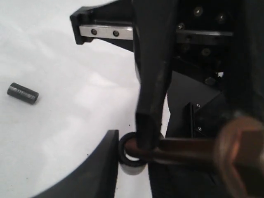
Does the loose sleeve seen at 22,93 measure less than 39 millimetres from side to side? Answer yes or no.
yes
